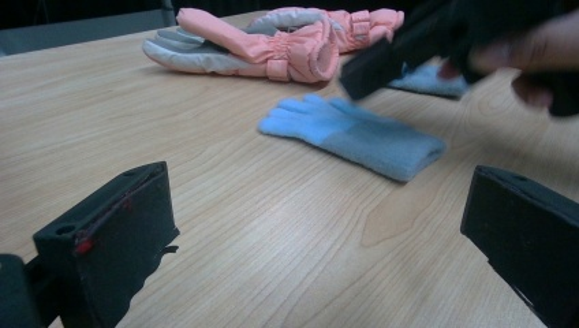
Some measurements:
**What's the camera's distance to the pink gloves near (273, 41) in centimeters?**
31 cm

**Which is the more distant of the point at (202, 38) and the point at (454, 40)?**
the point at (202, 38)

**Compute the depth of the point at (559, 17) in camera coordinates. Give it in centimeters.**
15 cm

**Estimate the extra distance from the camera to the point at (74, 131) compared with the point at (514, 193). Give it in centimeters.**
16 cm

